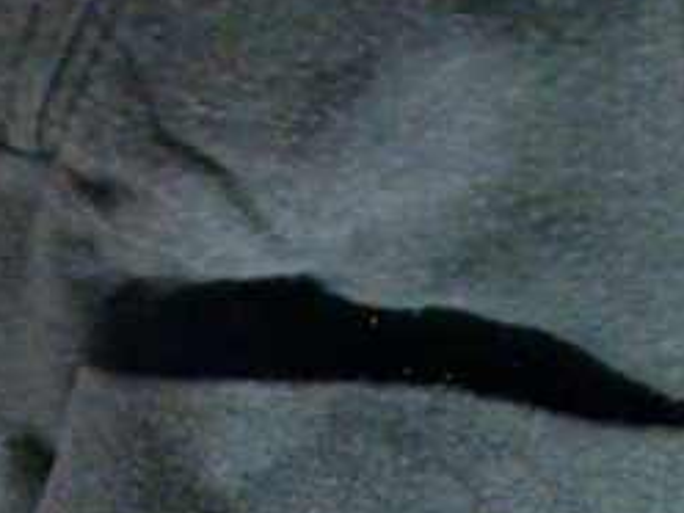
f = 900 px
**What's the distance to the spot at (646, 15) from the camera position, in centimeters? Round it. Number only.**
10

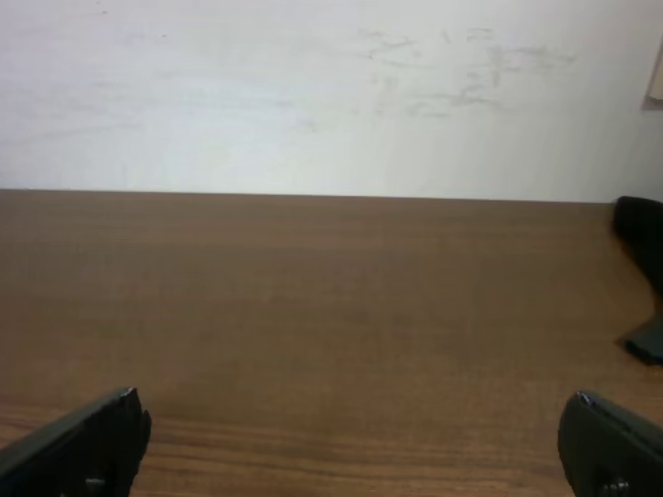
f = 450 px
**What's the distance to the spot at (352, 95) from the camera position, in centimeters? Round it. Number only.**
56

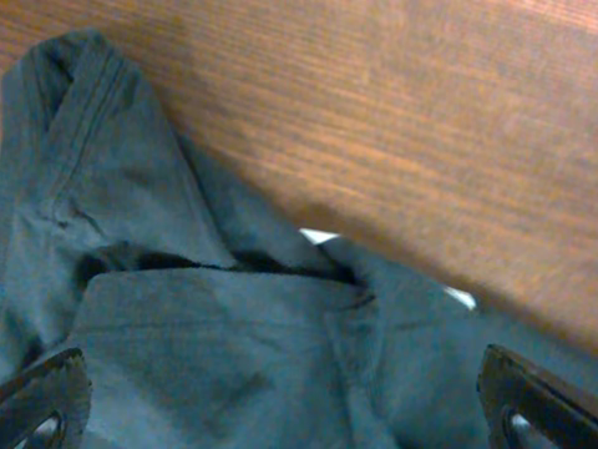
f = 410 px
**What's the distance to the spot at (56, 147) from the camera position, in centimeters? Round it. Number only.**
17

